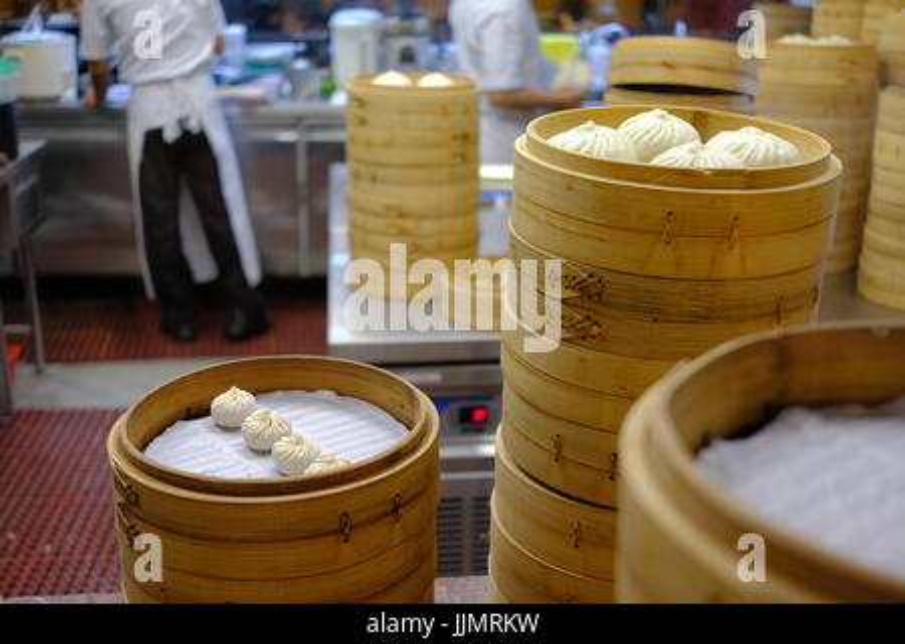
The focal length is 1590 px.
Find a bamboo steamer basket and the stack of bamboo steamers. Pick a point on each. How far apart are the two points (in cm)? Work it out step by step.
Bamboo steamer basket: at (280, 514), depth ≈ 121.8 cm
Stack of bamboo steamers: at (632, 320), depth ≈ 127.8 cm
Gap in the image plane ≈ 31.3 cm
Depth gap = 127.8 - 121.8 = 6.0 cm
Distance = √(gap in the image plane² + depth gap²) = √(31.3² + 6.0²) = 31.9 cm
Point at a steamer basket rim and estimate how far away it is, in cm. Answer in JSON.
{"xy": [322, 479], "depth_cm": 123.4}
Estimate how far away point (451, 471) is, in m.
1.914
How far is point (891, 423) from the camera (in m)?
1.142
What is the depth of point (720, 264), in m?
1.256
